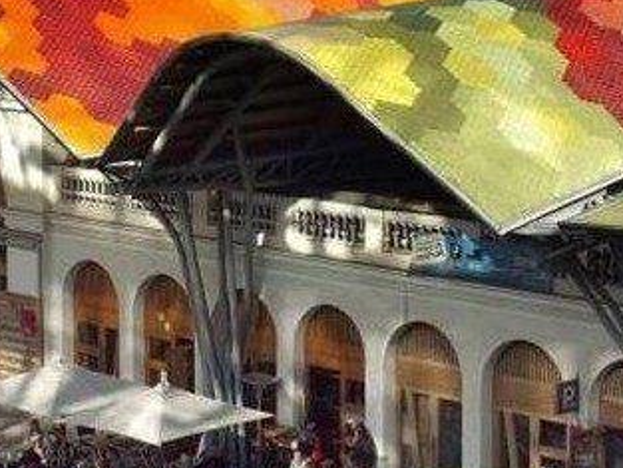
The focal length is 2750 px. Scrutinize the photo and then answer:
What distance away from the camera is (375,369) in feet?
147

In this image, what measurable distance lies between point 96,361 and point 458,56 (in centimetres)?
1381

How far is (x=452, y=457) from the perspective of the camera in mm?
43884

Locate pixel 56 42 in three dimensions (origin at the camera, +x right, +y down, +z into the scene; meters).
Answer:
(-4.73, -3.55, 51.14)

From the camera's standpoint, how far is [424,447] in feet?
145

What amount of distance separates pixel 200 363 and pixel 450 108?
10.0m

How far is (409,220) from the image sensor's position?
4339 centimetres

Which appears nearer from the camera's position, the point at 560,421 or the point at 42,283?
the point at 560,421

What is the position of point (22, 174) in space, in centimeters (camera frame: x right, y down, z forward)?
(-563, -117, 5377)

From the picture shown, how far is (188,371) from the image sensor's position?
49.5 m

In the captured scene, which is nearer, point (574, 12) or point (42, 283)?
point (574, 12)

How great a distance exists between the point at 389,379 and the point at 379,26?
629cm

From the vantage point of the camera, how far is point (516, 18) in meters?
42.8

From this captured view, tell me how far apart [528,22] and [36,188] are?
13823 millimetres

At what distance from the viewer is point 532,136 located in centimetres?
3944

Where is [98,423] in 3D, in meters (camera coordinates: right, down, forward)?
(-3.39, 3.01, 43.91)

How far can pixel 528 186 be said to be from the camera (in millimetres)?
38295

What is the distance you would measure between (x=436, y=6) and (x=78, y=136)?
316 inches

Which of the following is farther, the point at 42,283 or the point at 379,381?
the point at 42,283

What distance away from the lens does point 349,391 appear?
150 ft

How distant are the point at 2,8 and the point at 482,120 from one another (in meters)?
14.8
